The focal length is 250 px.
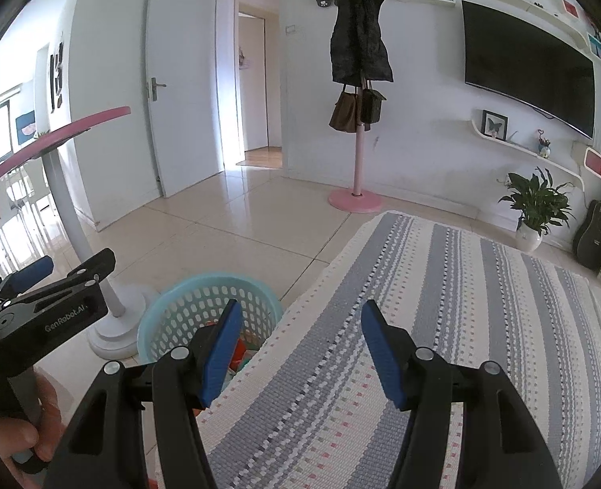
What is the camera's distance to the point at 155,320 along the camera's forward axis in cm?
39.8

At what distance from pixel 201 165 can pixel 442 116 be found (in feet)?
6.649

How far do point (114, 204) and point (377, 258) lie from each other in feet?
6.241

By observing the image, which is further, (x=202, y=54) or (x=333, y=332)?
(x=202, y=54)

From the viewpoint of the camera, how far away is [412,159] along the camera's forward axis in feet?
4.845

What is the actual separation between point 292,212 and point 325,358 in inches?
50.38

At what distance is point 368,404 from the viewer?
0.208 m

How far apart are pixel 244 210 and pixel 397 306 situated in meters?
1.362

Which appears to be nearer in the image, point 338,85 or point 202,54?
point 338,85

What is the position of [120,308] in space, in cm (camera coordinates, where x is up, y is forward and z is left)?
(-23.9, 71.7, 67.5)

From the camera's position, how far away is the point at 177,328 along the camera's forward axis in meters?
0.460

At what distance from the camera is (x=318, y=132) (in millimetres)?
1710

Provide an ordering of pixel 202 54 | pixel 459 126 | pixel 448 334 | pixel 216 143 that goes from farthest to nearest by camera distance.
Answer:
pixel 216 143 > pixel 202 54 > pixel 459 126 > pixel 448 334

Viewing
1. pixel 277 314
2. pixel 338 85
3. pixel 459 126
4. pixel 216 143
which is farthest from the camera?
pixel 216 143

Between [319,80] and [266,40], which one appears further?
[266,40]

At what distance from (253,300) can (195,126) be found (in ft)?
6.548

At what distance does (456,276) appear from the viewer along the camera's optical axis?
0.372 meters

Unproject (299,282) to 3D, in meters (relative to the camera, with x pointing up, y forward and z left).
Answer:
(-0.150, 0.964, 0.006)

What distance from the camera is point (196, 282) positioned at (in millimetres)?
477

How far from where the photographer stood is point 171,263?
3.540 feet

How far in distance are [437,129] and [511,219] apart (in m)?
0.823

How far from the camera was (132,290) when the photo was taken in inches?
33.48

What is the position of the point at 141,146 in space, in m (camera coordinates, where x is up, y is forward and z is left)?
(0.764, 1.517, 1.252)
